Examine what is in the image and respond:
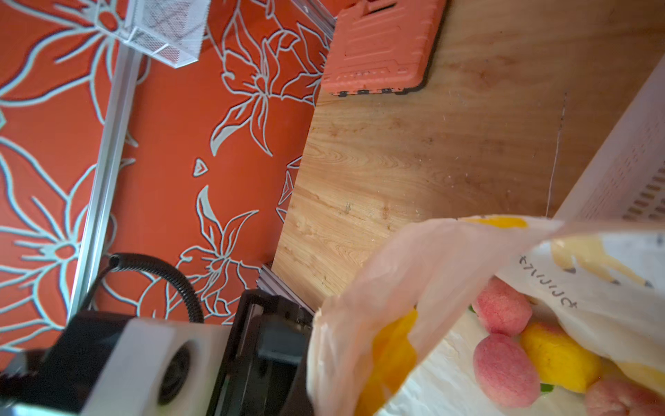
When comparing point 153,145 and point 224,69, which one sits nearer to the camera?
point 153,145

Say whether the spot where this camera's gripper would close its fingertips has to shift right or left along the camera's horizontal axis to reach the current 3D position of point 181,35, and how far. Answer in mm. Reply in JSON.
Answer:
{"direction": "left", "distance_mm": 230}

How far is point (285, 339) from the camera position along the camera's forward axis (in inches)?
4.84

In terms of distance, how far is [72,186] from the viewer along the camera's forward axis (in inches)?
17.35

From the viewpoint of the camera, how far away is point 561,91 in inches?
13.11

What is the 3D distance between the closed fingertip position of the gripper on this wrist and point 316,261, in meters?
0.534

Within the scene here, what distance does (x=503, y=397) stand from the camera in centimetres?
23.7

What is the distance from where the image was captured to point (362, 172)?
553 millimetres

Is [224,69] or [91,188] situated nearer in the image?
[91,188]

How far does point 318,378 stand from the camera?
6.7cm

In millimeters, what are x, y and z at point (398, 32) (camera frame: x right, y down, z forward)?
(147, -321, 469)

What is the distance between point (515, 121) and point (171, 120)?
66.2 centimetres

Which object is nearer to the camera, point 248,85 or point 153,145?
point 153,145

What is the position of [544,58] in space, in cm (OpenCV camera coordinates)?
(33.1, -20.3, 35.1)

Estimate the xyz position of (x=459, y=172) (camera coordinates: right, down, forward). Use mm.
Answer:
(236, -50, 410)

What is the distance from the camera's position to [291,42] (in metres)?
0.659

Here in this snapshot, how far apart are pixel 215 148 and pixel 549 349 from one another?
68.2 cm

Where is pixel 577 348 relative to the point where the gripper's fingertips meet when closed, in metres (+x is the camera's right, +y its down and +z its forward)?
(0.251, 0.085, 0.137)

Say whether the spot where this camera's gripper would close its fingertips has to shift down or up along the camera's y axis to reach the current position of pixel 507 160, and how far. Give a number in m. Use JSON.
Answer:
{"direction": "up", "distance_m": 0.113}

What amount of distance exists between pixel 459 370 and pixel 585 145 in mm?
351

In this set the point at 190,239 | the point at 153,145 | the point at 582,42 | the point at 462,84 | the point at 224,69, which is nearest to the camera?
the point at 582,42

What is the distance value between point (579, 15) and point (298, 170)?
66.2 centimetres

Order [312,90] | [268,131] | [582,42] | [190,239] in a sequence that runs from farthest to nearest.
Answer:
[312,90] > [268,131] > [190,239] > [582,42]

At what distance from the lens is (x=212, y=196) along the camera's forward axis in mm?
621

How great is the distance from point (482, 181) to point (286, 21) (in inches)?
24.28

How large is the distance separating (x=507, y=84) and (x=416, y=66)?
0.150 metres

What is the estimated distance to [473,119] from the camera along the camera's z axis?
40.6 cm
